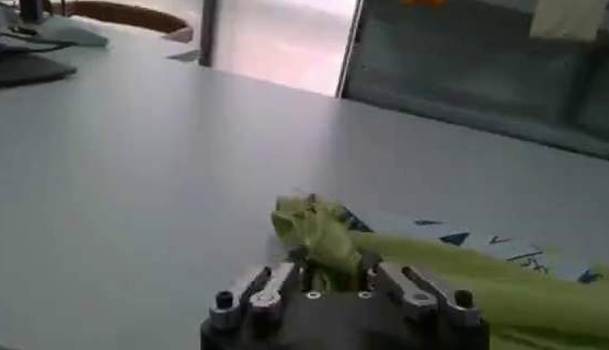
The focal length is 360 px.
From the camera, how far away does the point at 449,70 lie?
146.4 cm

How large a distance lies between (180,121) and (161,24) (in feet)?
4.983

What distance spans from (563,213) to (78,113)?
51.1 centimetres

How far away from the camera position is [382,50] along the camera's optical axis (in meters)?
1.462

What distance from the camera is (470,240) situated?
27.7cm

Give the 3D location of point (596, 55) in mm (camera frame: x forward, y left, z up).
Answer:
(1336, -1108, 455)

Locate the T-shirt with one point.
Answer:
[312, 223]

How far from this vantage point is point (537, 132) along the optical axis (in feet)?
3.793

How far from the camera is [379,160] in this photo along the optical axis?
0.410 m

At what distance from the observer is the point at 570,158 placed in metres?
0.606

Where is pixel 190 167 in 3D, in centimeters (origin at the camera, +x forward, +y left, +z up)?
(30.5, 9.6, 0.6)

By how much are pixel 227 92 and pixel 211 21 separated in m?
1.349

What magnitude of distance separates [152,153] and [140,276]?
0.153 metres

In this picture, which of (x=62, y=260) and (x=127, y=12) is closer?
(x=62, y=260)

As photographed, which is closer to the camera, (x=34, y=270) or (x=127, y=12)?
(x=34, y=270)

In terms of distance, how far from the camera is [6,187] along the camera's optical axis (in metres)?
0.232

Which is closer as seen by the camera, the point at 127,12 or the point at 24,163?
the point at 24,163

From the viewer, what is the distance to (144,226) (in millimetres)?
224
